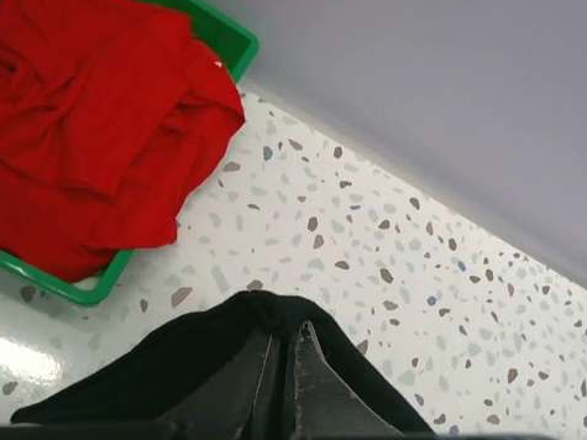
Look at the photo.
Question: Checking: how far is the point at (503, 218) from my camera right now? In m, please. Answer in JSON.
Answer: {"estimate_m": 0.706}

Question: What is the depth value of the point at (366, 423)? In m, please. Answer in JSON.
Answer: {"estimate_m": 0.070}

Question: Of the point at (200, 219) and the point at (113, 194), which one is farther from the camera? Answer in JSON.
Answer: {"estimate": "point at (200, 219)"}

